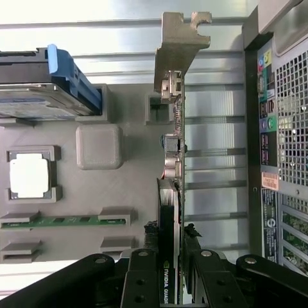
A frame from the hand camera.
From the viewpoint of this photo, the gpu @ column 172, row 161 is 15.3 cm away.
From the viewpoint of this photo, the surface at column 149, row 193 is 30.2 cm away.
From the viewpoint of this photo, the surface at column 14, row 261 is 27.7 cm away.
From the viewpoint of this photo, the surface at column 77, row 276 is 8.8 cm away.
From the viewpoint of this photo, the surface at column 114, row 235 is 30.0 cm away.
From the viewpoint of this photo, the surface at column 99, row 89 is 26.0 cm away.
